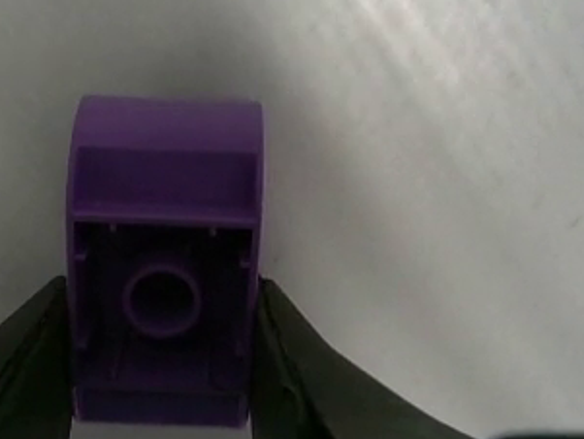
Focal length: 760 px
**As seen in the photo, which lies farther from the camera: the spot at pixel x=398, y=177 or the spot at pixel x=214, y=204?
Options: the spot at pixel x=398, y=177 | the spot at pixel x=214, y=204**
the spot at pixel x=398, y=177

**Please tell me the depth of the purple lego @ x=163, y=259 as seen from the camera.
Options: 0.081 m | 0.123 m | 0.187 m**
0.123 m

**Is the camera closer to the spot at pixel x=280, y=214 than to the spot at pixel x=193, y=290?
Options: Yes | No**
No

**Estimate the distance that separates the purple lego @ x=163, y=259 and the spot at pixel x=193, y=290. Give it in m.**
0.007 m.

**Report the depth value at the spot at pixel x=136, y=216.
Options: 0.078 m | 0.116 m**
0.116 m

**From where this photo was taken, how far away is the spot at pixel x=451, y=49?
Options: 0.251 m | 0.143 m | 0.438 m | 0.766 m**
0.143 m

